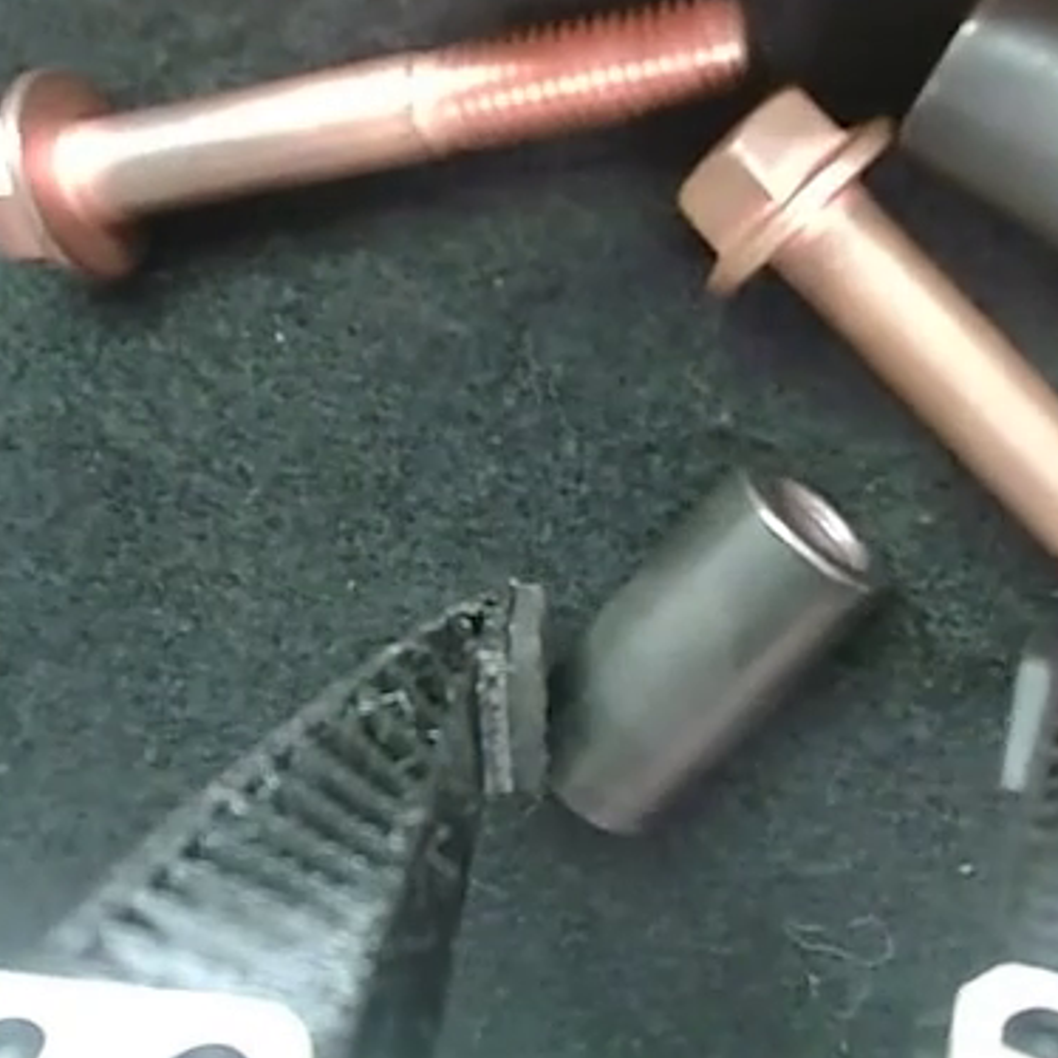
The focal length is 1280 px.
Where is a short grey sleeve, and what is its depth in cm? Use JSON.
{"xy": [714, 649], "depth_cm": 12.0}
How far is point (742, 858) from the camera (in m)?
0.143
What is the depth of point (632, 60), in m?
0.120
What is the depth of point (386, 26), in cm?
13.8
